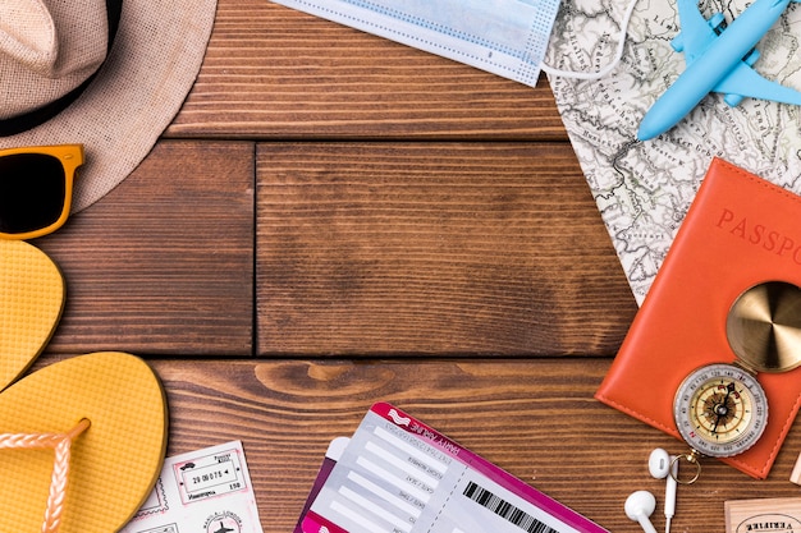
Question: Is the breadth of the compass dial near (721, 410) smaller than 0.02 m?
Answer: no

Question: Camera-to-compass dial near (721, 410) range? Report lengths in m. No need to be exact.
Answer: 0.64

